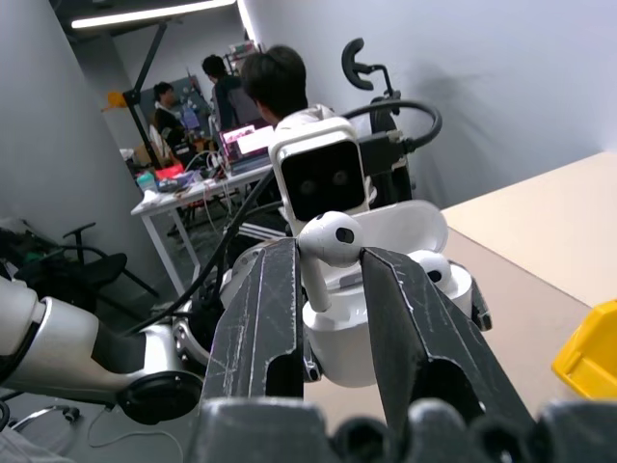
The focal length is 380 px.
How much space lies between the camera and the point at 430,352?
6.1cm

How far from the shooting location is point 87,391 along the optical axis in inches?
11.03

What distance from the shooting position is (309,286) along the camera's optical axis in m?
0.121

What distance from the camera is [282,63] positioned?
1066 mm

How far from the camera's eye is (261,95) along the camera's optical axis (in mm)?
1096

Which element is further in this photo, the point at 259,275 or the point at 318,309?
the point at 318,309

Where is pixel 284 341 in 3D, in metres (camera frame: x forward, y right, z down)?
(0.061, -0.003, 0.018)

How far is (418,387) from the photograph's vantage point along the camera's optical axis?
0.063 metres

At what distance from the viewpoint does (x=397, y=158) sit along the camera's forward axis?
0.209 metres

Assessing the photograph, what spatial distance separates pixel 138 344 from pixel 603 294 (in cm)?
45.5

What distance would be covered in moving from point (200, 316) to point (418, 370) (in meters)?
0.264

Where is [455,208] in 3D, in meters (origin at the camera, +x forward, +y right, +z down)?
(0.717, 0.287, -0.043)

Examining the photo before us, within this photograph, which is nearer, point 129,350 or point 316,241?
point 316,241

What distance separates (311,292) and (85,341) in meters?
0.225

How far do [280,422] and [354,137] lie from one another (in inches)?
6.41

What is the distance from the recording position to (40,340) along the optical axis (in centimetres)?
25.0

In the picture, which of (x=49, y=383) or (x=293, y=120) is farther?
(x=293, y=120)

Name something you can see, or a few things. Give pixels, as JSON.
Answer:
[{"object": "desk", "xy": [185, 196]}]
